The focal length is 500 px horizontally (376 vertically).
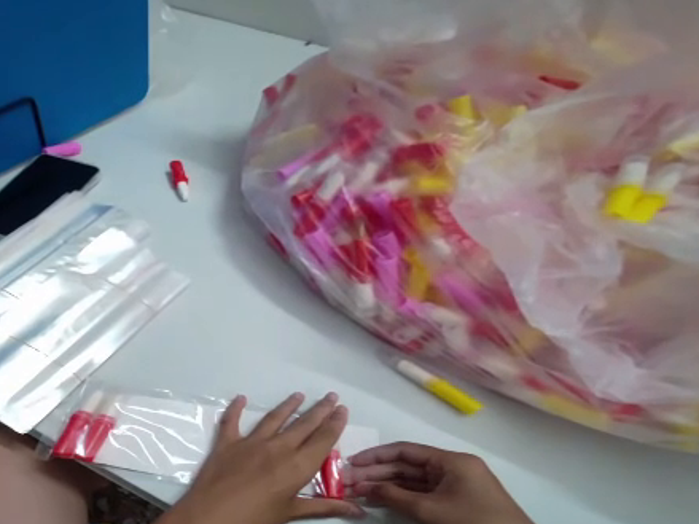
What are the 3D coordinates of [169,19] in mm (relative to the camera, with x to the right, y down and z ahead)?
(-245, -423, 743)

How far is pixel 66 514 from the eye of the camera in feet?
0.955

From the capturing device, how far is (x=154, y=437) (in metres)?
0.324

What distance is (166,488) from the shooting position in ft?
0.972

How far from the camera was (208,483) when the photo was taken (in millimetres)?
288

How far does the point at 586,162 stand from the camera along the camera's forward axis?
0.480m

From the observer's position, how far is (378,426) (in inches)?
15.79

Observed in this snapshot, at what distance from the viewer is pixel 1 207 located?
48.4cm

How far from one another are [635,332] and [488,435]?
134 mm

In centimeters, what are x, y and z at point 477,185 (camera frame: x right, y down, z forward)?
(7.6, -6.2, 41.2)

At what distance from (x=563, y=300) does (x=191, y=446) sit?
296 mm

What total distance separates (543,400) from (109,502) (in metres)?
0.370

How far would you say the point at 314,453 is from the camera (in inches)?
12.70

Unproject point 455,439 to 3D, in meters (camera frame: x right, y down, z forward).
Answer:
(0.083, 0.184, 0.416)

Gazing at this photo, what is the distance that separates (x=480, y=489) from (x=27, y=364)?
0.324 meters

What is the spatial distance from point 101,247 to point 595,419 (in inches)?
16.68

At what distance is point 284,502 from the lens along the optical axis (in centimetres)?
29.2
